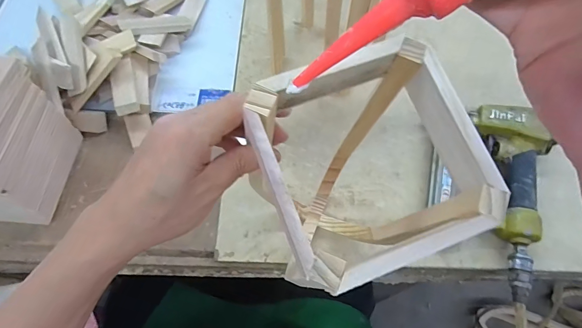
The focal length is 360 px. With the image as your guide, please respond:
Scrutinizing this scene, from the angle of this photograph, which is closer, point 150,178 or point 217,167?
point 150,178

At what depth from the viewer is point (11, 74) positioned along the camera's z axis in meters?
0.352

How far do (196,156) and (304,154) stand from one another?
27.5 centimetres

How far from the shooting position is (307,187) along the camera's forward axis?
457 millimetres

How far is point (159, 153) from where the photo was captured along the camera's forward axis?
0.681ft

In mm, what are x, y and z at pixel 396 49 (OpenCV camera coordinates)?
(64, -70, 219)

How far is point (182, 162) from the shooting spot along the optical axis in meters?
0.209

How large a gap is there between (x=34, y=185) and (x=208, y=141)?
307mm

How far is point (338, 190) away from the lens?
45.5cm

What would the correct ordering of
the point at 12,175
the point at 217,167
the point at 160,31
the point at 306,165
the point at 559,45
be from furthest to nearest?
1. the point at 160,31
2. the point at 306,165
3. the point at 12,175
4. the point at 217,167
5. the point at 559,45

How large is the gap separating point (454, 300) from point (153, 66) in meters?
0.980

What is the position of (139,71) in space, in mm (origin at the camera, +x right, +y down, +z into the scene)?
(-211, -128, 498)

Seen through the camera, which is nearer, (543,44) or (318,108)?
(543,44)

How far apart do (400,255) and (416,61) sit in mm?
118

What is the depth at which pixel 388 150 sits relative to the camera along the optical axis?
0.487 meters

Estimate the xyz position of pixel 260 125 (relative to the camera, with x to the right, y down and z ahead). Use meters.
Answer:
(-0.017, -0.021, 0.197)

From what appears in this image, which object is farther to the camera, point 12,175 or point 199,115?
point 12,175

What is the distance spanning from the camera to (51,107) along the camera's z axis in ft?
1.395

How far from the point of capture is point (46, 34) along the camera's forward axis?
1.509ft

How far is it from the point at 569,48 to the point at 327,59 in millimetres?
93

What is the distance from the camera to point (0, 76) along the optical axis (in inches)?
13.51

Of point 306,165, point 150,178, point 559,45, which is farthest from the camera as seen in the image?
point 306,165

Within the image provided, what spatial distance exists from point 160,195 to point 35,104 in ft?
0.956
